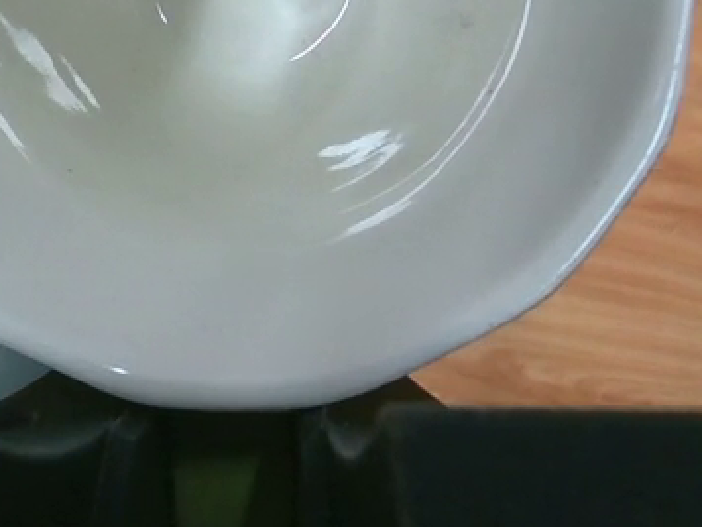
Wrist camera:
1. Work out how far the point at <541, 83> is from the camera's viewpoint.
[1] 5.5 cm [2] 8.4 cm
[2] 8.4 cm
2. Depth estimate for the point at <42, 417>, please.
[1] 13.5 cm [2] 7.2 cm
[2] 7.2 cm
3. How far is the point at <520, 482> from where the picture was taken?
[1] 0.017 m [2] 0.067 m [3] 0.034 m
[3] 0.034 m
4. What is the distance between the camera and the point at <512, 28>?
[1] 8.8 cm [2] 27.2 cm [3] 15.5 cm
[1] 8.8 cm
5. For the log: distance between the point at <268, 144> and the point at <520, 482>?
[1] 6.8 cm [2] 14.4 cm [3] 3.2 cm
[1] 6.8 cm
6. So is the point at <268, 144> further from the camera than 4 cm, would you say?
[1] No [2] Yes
[2] Yes
